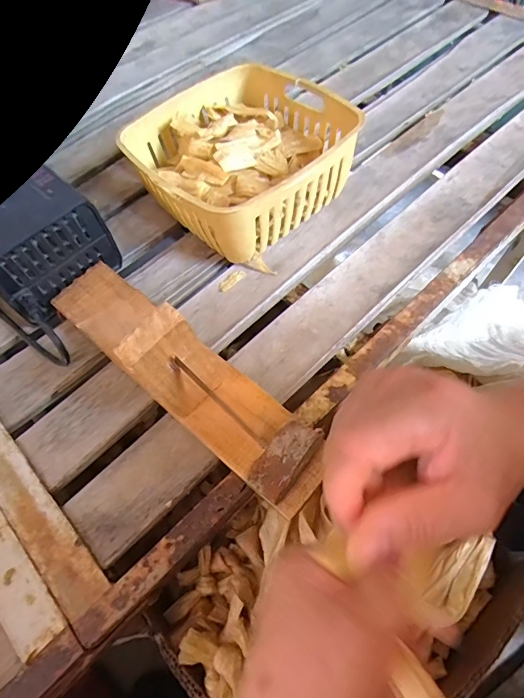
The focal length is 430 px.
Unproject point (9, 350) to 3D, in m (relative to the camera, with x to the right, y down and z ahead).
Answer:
(-0.231, 0.001, 0.389)

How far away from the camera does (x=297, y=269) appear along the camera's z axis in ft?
1.321

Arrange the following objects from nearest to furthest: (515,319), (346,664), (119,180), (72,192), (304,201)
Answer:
(346,664), (72,192), (304,201), (119,180), (515,319)

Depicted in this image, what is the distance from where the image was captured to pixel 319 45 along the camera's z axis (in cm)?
60.3

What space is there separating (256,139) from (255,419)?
0.901 feet

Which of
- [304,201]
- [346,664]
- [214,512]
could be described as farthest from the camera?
[304,201]

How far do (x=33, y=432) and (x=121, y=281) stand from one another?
147 millimetres

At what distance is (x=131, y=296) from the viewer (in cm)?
37.5

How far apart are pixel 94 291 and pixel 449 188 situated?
0.372 m

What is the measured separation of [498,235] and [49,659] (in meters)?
0.503

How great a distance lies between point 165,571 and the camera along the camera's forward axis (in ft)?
0.968

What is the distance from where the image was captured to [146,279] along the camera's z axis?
411mm

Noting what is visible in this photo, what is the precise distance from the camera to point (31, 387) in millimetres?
370

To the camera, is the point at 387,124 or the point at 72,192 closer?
the point at 72,192

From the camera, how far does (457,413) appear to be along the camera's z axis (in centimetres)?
17.2

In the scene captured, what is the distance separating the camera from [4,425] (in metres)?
0.353

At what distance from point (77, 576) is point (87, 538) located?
0.024 m

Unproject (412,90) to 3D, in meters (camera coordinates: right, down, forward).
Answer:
(0.185, -0.319, 0.524)

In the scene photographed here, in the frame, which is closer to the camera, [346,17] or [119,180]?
[119,180]

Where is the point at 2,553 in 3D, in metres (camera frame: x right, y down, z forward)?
(-0.187, 0.148, 0.307)

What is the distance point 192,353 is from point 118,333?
0.376 feet

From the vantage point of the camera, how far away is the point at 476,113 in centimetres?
49.1
